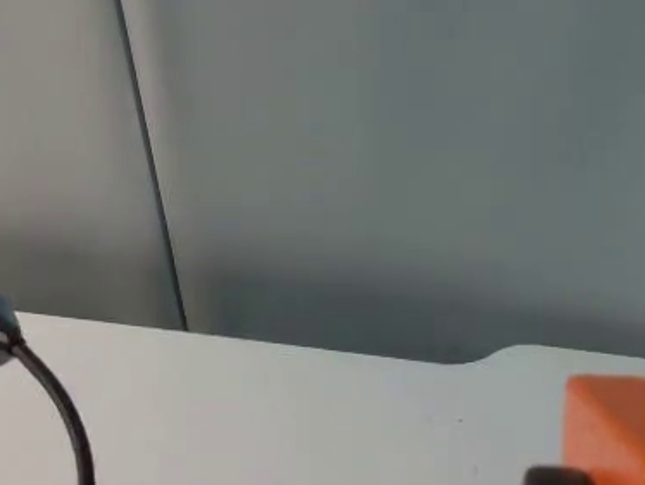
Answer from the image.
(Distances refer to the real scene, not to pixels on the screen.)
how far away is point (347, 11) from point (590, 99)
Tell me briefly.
The distance from point (590, 99) to point (347, 11) is 0.157 m.
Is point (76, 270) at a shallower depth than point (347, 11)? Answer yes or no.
No
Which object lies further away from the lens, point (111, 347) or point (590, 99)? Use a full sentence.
Ranking point (111, 347) and point (590, 99) by depth, the farther comes out as point (111, 347).
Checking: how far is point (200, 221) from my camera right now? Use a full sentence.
From the viewpoint of this photo, point (200, 221) is 0.788 m away.
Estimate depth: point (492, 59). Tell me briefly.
The z-distance from the camera to point (492, 59) is 0.632 m.
